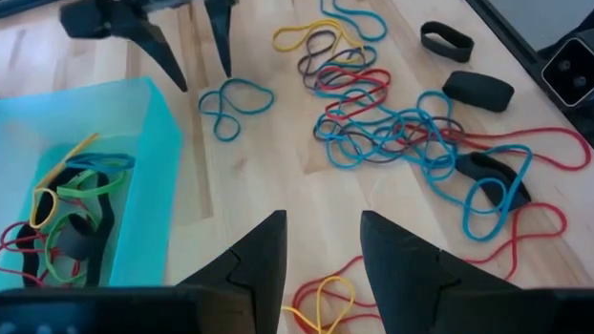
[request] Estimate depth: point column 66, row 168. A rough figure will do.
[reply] 30 cm
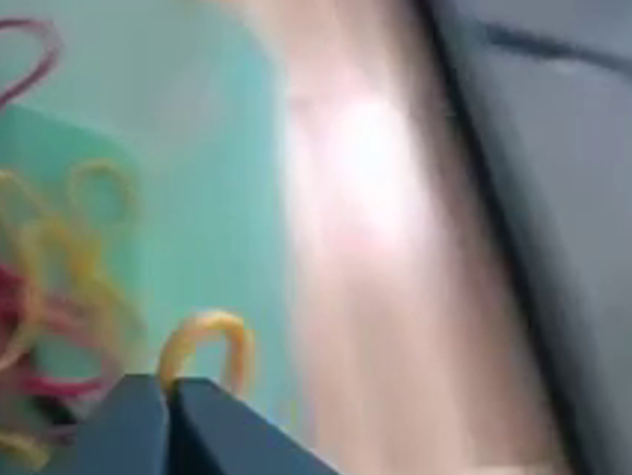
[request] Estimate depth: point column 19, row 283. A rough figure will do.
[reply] 27 cm
